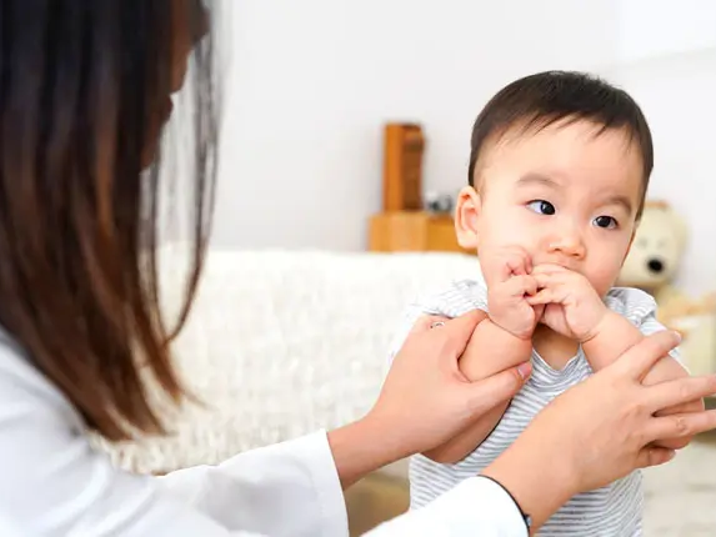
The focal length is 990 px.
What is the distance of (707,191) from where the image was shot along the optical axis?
392 centimetres

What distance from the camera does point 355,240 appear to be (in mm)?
3820

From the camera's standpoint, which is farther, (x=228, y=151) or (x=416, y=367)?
(x=228, y=151)

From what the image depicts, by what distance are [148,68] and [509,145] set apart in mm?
412

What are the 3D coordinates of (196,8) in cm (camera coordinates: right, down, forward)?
(-11, -17, 65)

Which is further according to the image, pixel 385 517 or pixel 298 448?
pixel 385 517

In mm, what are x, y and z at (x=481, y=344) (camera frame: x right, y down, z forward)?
(109, 67, 877)

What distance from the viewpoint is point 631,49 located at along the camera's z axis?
14.4 ft

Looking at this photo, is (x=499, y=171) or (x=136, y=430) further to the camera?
(x=499, y=171)

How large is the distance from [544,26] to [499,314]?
363 cm

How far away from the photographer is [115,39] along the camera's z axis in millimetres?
591

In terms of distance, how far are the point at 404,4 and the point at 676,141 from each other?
4.14ft

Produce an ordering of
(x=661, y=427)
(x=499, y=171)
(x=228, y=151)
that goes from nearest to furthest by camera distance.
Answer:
(x=661, y=427) → (x=499, y=171) → (x=228, y=151)

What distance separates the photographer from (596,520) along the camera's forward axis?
35.9 inches

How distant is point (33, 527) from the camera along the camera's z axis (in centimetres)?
57

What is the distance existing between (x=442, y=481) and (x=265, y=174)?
2631mm

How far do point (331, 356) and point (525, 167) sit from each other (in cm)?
82

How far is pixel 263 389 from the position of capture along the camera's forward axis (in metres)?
1.56

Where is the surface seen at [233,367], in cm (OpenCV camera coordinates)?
(-20, 16, 155)

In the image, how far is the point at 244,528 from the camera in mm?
882

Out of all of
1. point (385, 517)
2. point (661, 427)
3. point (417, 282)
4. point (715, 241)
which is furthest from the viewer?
point (715, 241)

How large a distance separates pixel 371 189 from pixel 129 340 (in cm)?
324

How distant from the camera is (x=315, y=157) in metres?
3.64
